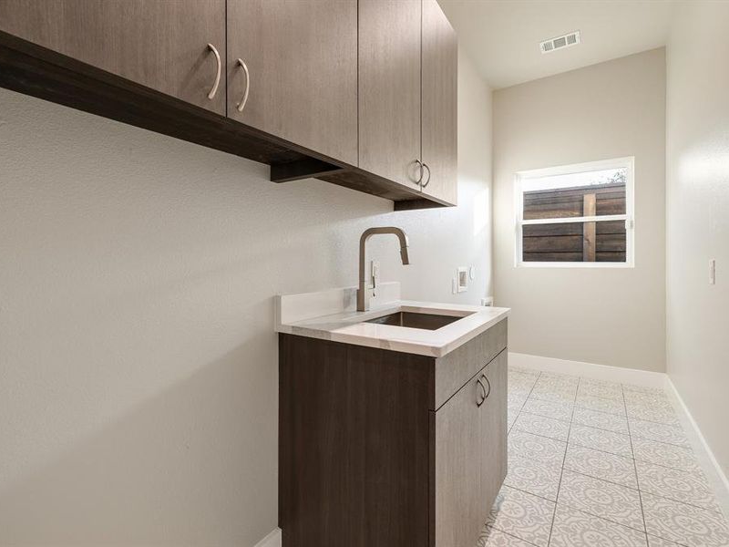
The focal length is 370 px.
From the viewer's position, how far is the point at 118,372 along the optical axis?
2.99ft

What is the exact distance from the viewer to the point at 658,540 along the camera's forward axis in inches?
56.5

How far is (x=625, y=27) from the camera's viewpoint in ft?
9.10

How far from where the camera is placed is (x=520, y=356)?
373 cm

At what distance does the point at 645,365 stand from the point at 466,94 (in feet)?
9.12

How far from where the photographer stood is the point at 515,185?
3.73m

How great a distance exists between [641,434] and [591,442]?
1.28 ft

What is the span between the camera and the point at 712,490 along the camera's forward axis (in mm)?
1712

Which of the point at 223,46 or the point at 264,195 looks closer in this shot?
the point at 223,46

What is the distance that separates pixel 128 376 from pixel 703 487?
2.46 meters

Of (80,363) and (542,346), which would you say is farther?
(542,346)

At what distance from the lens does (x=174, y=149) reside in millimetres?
1010

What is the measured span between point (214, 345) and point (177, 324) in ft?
0.46

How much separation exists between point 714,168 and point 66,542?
2830 millimetres

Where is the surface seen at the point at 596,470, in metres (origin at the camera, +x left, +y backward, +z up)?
(-1.20, -1.91, -1.02)

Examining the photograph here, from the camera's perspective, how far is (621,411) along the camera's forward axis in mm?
2650

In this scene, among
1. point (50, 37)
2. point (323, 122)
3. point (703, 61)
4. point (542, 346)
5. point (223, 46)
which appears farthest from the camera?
point (542, 346)

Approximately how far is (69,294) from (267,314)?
0.57 meters

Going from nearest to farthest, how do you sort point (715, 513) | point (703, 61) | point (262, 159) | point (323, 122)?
1. point (323, 122)
2. point (262, 159)
3. point (715, 513)
4. point (703, 61)

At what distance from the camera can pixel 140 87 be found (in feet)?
2.06

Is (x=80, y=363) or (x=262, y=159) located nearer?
(x=80, y=363)

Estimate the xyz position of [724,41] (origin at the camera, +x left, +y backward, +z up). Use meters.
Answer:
(-1.68, -1.72, 1.08)

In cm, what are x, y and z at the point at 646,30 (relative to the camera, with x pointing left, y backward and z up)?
(-216, -282, 186)
